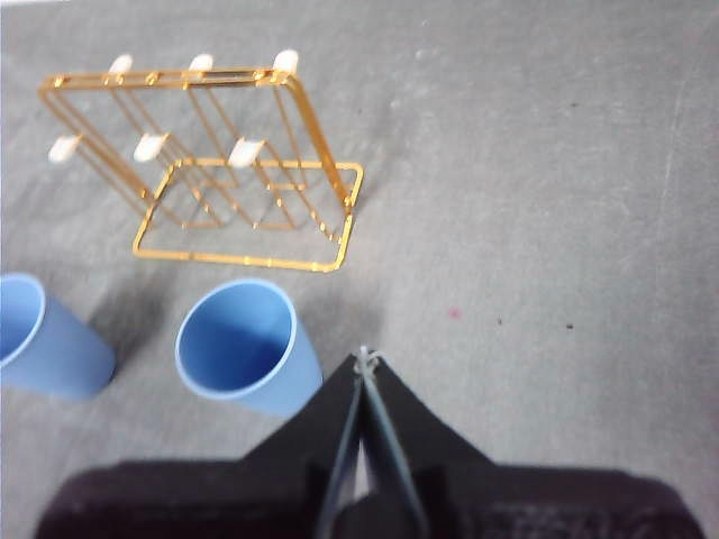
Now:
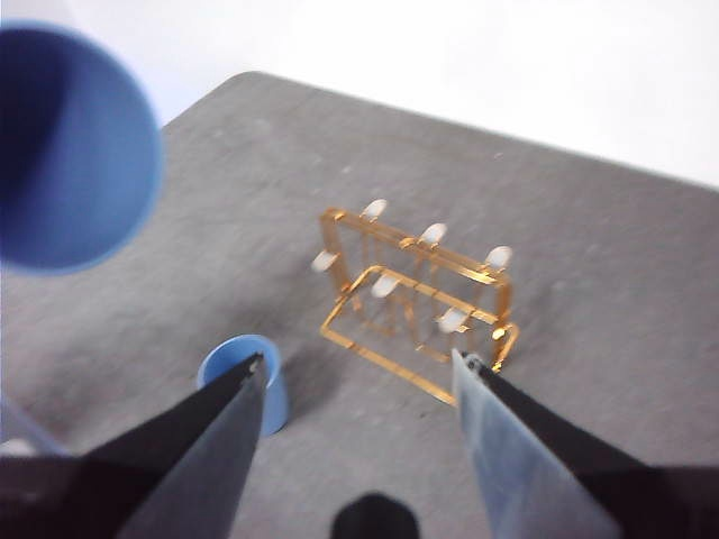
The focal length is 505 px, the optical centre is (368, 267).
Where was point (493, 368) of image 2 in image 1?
[347, 216]
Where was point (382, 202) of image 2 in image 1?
[132, 54]
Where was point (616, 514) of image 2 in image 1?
on the gripper
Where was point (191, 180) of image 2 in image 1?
out of view
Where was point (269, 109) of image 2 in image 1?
[9, 41]
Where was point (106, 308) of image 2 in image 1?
out of view
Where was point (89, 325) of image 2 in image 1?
out of view
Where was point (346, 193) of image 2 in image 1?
[125, 95]
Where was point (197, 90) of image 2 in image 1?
out of view
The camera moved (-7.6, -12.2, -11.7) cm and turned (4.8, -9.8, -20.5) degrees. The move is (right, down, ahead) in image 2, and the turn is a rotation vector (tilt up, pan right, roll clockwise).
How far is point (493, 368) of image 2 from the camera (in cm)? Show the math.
Match in image 1: (347, 216)
Lens distortion: small
Without the rotation = (347, 216) rotated by (-4.8, 9.8, 20.5) degrees = (444, 269)
Shift in y = 269 - 368 = -99 px
Pixels from centre = 269 - 267 = 2 px
Depth = (focal length * move down - pixels from centre * move ahead) / shift = (505 * (-12.2) - 2 * (-11.7)) / (-99) = (-6161 - (-23.4)) / (-99) = -6137.6 / (-99) = 62.0 cm
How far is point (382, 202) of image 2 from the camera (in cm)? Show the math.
Match in image 1: (132, 54)
Lens distortion: small
Without the rotation = (132, 54) rotated by (-4.8, 9.8, 20.5) degrees = (308, 62)
Shift in y = 62 - 202 = -140 px
Pixels from centre = 62 - 267 = -205 px
Depth = (focal length * move down - pixels from centre * move ahead) / shift = (505 * (-12.2) - (-205) * (-11.7)) / (-140) = (-6161 - 2398.5) / (-140) = -8559.5 / (-140) = 61.1 cm
